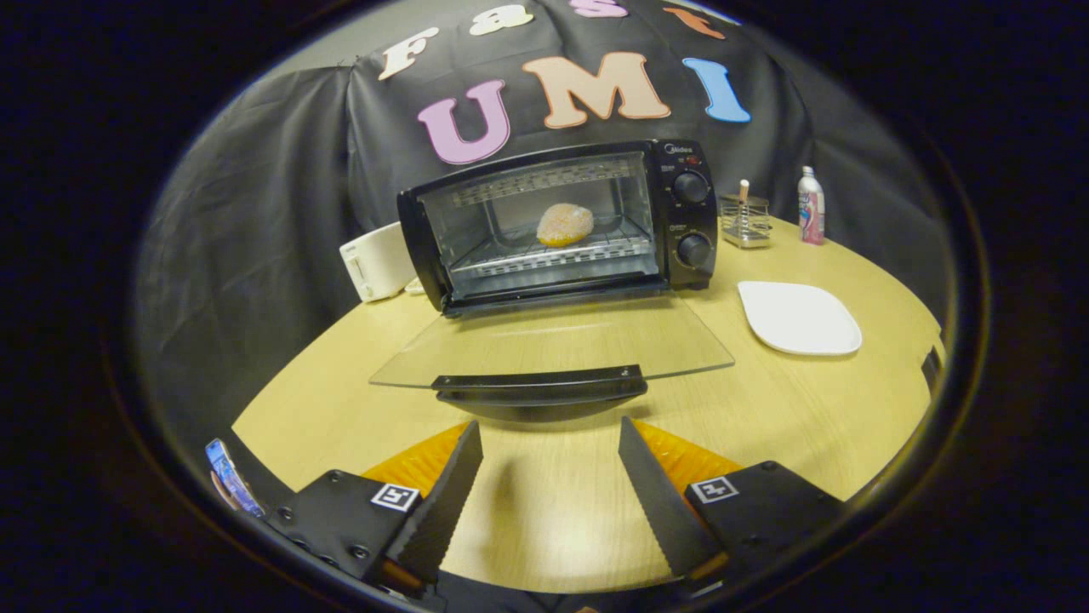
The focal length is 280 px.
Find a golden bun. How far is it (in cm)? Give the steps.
Pixel: (564, 225)
Edges: (538, 225), (593, 225)
Size in the image = 593 - 538 = 55 px
Actual size ≈ 6.8 cm
Distance = focal length × actual size / size in the image = 280 × 6.8 / 55 = 34.6 cm
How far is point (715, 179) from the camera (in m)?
0.584
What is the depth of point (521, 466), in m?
0.153
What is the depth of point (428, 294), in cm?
32.6
